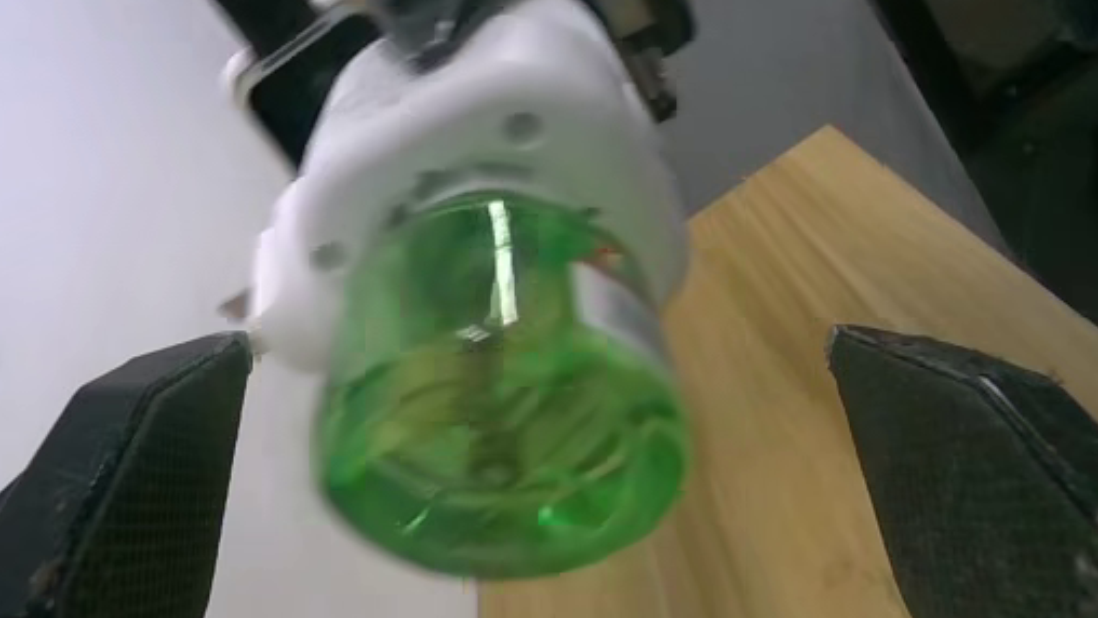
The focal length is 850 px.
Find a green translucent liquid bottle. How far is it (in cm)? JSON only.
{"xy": [461, 353], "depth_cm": 9.3}
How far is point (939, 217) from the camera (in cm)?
39.0
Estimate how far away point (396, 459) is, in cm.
9.7
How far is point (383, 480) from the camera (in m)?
0.098
